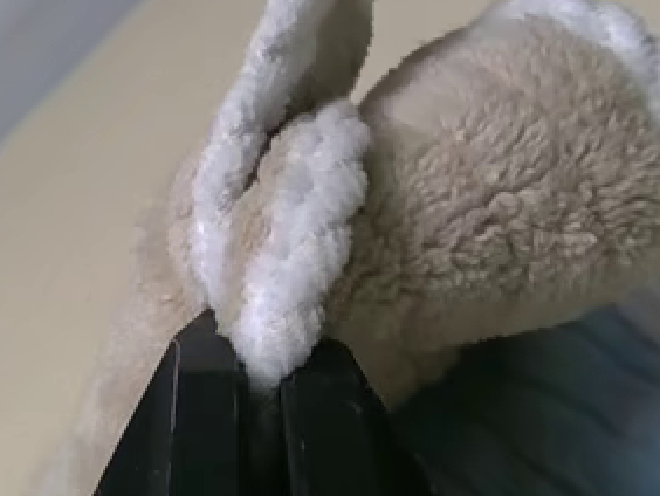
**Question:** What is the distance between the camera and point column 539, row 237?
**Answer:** About 5.2 inches

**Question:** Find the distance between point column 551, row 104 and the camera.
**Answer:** About 5.4 inches

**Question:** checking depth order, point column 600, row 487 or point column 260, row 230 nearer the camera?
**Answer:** Point column 260, row 230

